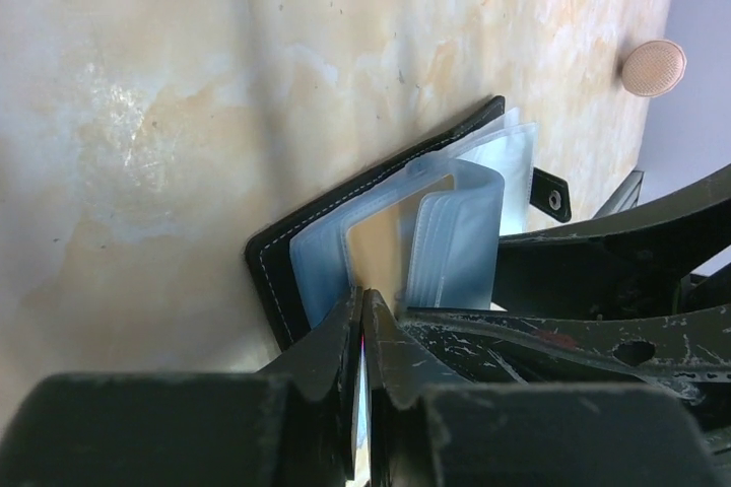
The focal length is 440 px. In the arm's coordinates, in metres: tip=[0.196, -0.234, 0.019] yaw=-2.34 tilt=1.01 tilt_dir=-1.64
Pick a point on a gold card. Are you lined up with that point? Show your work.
Gold card: at (379, 240)
Spot straight below the gripper: (336, 293)
Offset right in the image ≈ 0.007 m
Offset up in the image ≈ 0.020 m
Image right, in the arm's axes = (cos(yaw), sin(yaw)) = (cos(-2.34), sin(-2.34)) = (-0.696, -0.718)
Image up, in the arm's axes = (-sin(yaw), cos(yaw)) = (0.718, -0.696)
Move = offset right · image right + offset up · image up = 0.007 · (-0.696, -0.718) + 0.020 · (0.718, -0.696) = (0.009, -0.019) m
Goal = tip + move = (0.196, -0.234) + (0.009, -0.019) = (0.205, -0.253) m
Distance to move = √(0.009² + (-0.019)²) = 0.021 m
Lined up (within 0.02 m)? 0.021 ≥ 0.02, so no
